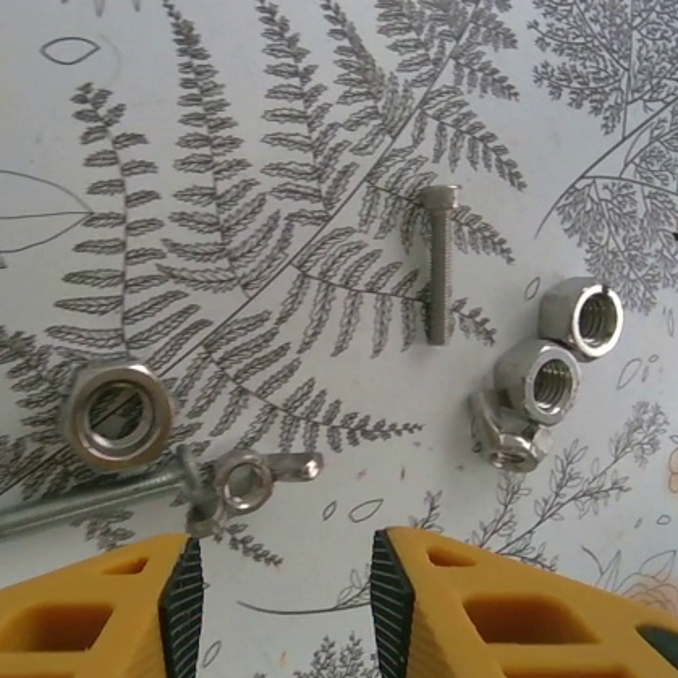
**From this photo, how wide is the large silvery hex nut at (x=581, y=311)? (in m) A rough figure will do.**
about 0.02 m

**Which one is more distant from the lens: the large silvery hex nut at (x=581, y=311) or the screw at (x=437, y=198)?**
the large silvery hex nut

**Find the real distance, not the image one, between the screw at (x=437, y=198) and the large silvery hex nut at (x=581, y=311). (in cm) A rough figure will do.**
about 6 cm

